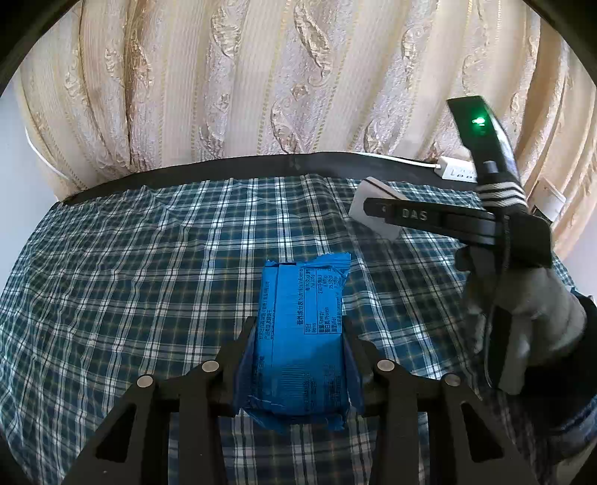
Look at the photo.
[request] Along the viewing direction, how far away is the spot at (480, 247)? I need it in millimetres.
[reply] 110 millimetres
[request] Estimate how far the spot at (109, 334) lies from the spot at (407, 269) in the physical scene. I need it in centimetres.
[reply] 30 centimetres
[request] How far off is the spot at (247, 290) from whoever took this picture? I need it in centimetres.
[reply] 20 centimetres
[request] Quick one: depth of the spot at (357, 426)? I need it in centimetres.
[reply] 13 centimetres
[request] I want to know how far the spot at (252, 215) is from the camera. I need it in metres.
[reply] 0.27 metres
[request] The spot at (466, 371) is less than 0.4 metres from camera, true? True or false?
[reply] true
